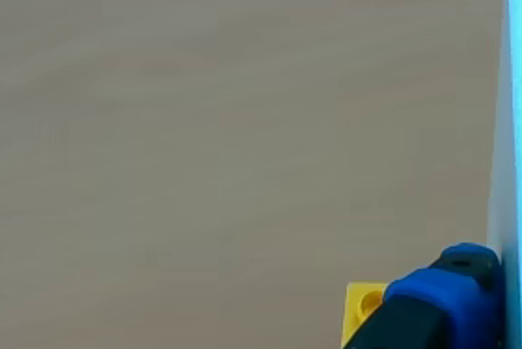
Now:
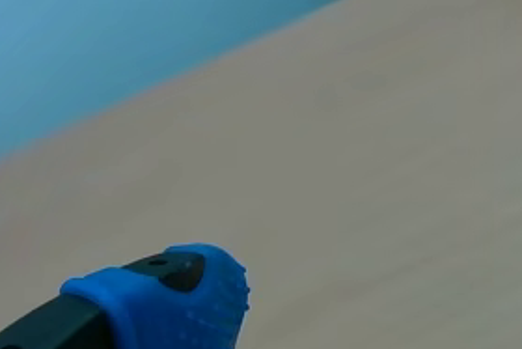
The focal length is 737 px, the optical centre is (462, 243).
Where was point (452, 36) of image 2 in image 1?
out of view
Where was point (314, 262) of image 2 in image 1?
out of view
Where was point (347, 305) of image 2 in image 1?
out of view
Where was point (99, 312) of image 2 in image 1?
on the gripper
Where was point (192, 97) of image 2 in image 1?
out of view
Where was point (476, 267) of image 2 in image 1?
out of view
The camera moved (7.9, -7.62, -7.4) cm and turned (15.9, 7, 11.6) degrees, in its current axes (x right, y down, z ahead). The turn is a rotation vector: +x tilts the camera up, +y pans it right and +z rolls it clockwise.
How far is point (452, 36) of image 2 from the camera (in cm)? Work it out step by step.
Same point in image 1: out of view, so can't triangulate
Depth ≈ 47.4 cm
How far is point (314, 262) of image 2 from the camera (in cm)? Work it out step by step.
Same point in image 1: out of view, so can't triangulate
Depth ≈ 38.0 cm
